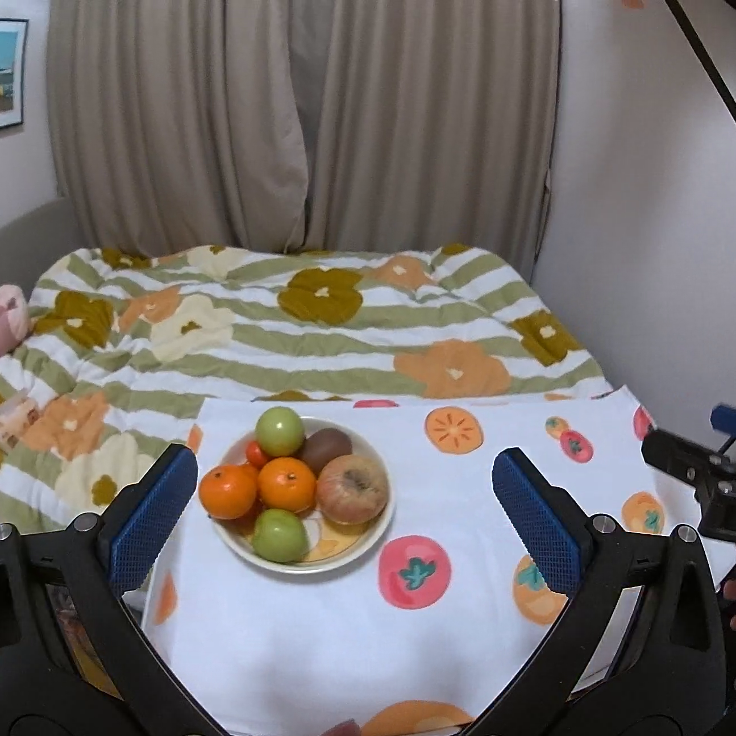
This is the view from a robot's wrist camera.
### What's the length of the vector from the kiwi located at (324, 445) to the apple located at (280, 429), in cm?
5.7 cm

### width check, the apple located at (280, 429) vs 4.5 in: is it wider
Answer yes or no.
no

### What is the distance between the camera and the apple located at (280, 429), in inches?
14.0 in

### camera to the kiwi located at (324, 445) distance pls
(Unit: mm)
382 mm

